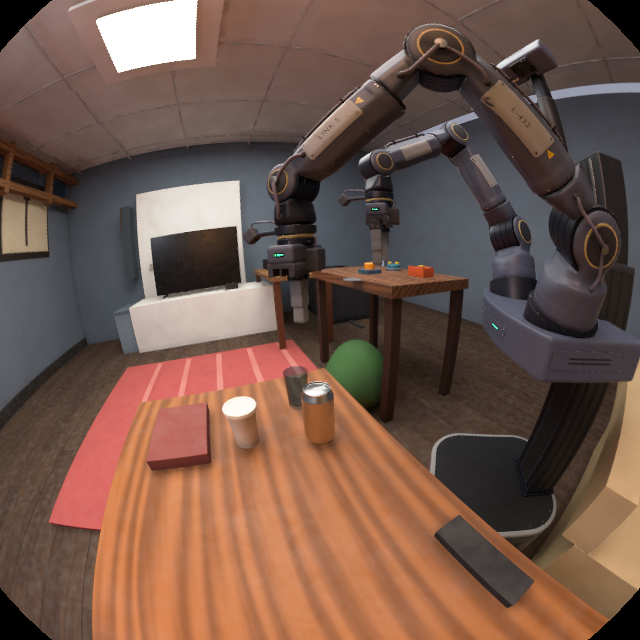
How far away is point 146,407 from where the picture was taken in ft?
1.94

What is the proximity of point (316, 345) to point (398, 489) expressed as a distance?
2.17 m

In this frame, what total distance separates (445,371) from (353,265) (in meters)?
2.98

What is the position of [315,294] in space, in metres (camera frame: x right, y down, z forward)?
(-0.063, -0.359, 3.534)

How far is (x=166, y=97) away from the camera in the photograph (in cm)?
142.4

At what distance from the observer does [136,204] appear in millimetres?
2538

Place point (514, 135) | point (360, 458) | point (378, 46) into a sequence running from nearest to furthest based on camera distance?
point (514, 135) < point (360, 458) < point (378, 46)

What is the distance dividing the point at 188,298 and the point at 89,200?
7.963 feet

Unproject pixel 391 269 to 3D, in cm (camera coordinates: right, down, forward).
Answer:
(49.7, -35.1, 167.8)

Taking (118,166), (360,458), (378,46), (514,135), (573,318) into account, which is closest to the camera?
(514,135)

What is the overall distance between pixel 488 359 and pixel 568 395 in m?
1.72

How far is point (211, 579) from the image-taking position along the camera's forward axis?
0.621 feet

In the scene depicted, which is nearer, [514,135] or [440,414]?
[514,135]

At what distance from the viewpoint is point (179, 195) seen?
9.052 feet

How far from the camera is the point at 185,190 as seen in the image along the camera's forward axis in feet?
9.10

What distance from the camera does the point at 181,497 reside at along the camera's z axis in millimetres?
328

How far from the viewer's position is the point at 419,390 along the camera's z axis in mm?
1602

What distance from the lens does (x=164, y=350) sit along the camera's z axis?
2509 mm

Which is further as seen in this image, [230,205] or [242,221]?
[242,221]

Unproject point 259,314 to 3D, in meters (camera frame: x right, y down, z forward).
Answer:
(-0.715, -0.065, 2.918)

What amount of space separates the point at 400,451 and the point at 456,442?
0.55 m

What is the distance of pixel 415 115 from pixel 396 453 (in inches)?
138.27

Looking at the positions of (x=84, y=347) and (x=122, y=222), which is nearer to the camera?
(x=122, y=222)
